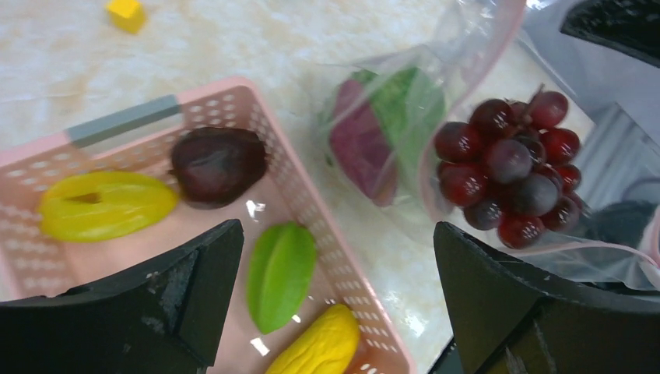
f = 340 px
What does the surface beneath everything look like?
It is a pale, mottled surface with cream and tan patches.
Please check if the item at (105, 205)'s width goes beyond 8 centimetres. (Y/N)
N
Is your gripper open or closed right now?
My gripper is open, with its black fingers spread apart.
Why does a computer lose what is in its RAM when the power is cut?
Ordinary RAM is volatile, so it needs constant power to keep its data.
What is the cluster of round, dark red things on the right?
A bunch of red grapes
